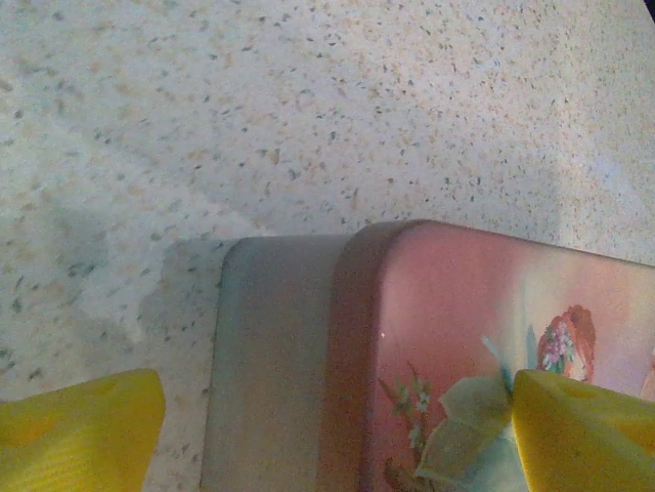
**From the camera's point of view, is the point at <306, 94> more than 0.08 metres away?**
Yes

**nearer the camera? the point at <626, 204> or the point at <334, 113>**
The point at <334, 113>

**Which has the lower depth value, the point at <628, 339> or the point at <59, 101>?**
The point at <59, 101>

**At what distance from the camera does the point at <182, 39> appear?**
0.131 metres

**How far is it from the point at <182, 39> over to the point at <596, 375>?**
0.169 metres

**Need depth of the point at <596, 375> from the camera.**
0.120 metres

